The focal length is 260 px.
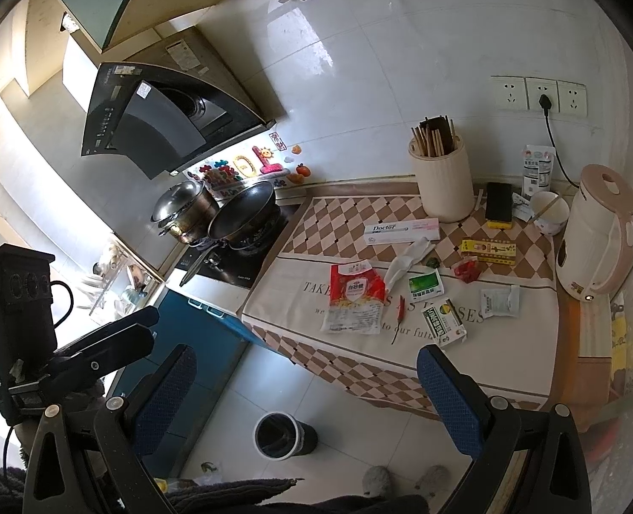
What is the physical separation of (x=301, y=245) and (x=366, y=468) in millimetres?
1041

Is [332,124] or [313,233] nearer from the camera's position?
[332,124]

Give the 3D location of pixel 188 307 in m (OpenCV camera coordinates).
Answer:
(-0.704, 0.275, 1.315)

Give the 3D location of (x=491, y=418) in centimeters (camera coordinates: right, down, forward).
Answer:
(6.1, 5.4, 6.2)

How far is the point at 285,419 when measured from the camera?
40.84 inches

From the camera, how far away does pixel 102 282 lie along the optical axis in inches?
40.01

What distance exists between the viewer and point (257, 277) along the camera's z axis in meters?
0.853

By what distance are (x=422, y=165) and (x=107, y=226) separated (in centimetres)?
135.0

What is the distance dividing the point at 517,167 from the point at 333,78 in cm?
56.1

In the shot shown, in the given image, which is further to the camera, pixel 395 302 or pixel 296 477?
pixel 296 477

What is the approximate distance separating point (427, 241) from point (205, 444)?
176.7cm

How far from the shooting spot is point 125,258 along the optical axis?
3.618 ft

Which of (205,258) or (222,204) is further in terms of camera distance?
(222,204)

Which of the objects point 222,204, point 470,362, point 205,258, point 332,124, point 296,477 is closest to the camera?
point 470,362

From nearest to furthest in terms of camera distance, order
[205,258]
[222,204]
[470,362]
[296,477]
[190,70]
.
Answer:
[470,362] → [190,70] → [205,258] → [296,477] → [222,204]

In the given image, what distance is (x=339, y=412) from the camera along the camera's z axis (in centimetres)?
114.9

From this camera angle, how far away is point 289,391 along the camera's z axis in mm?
1342

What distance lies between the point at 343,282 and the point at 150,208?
1.116 metres

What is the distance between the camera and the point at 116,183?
1.000m

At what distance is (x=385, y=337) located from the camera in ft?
1.735

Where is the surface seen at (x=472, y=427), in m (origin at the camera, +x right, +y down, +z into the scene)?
(0.054, 0.056, 0.063)

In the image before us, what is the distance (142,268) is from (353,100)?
1222 mm

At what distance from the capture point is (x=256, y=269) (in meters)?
0.893
